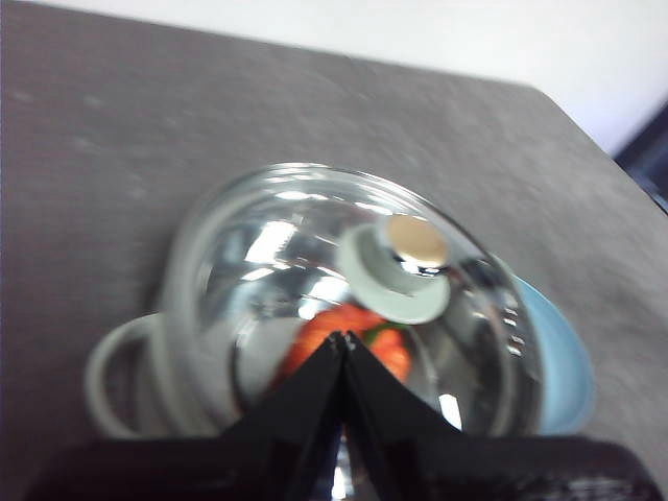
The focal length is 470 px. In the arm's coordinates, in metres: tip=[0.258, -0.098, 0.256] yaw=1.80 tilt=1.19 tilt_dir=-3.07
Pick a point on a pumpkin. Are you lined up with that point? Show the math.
Pumpkin: at (391, 354)
Where the gripper would land if lowered straight down: below the picture
Offset right in the picture ≈ 0.086 m
Offset up in the picture ≈ 0.110 m
Picture right, in the arm's axes = (cos(yaw), sin(yaw)) = (cos(1.80), sin(1.80)) = (-0.227, 0.974)
Picture up, in the arm's axes = (-sin(yaw), cos(yaw)) = (-0.974, -0.227)
Move = offset right × picture right + offset up × picture up = 0.086 × (-0.227, 0.974) + 0.110 × (-0.974, -0.227) = (-0.127, 0.059) m
Target = tip + move = (0.258, -0.098) + (-0.127, 0.059) = (0.131, -0.039) m
Distance to move = √((-0.127)² + 0.059²) = 0.140 m
Lined up (within 0.02 m)? 0.140 ≥ 0.02, so no
